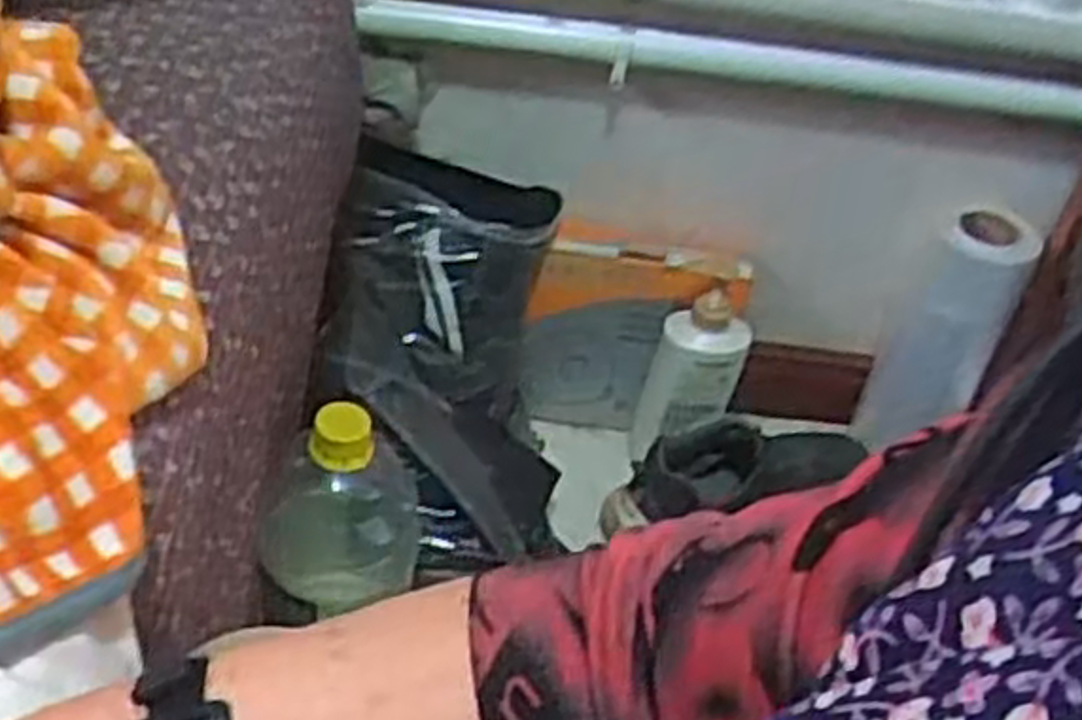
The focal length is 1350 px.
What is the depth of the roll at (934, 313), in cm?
122.7
